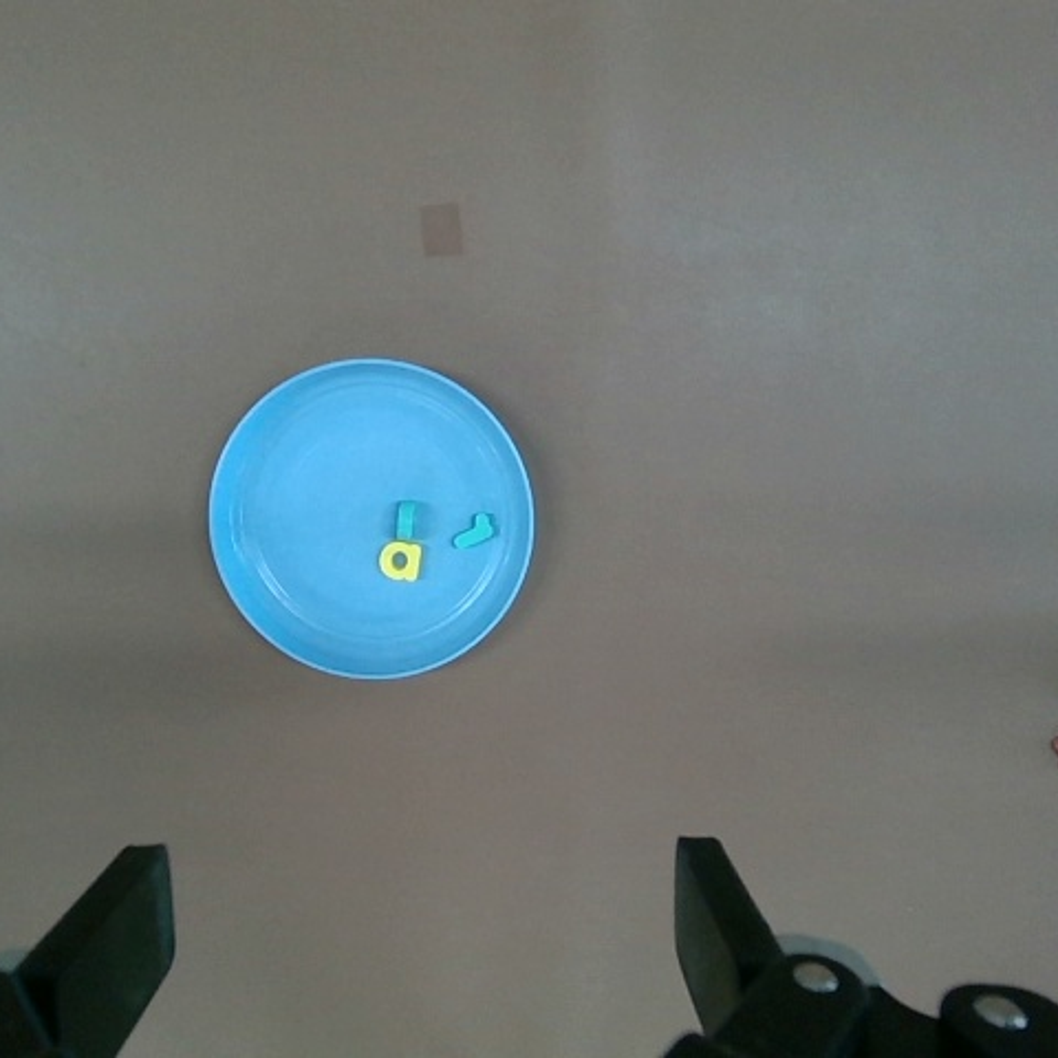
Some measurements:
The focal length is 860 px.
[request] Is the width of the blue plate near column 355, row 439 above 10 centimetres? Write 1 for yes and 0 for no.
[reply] 1
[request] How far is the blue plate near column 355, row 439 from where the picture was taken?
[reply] approx. 53 centimetres
